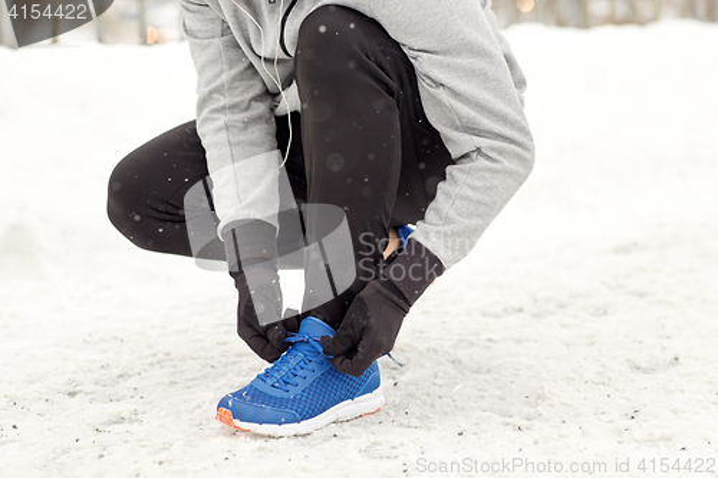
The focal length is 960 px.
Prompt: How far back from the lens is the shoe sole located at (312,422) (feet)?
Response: 5.0 feet

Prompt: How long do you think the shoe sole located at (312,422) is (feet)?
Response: 0.9 feet

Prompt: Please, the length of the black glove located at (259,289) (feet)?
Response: 0.8 feet

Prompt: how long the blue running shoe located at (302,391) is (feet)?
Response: 0.9 feet

